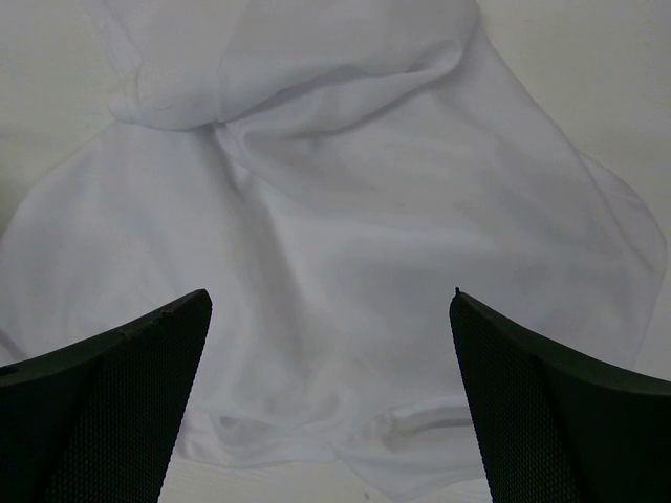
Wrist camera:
which is deeper the surface at (619, 261) or the surface at (51, 417)
Reply in plain English. The surface at (619, 261), by depth.
which is deeper the surface at (503, 393) or the surface at (468, 205)
Reply in plain English. The surface at (468, 205), by depth.
How far back from the lens is the surface at (151, 23)? Reply in plain English. I'd say 27 cm.
How much distance separates the camera from the surface at (566, 86)? Reply in plain English. Roughly 25 cm.
What's the camera's distance to the surface at (594, 94)? Reply in plain English. Maybe 25 cm.
What distance is there between the surface at (51, 417) and the surface at (619, 261)? Reply in plain English. Somewhere around 29 cm.
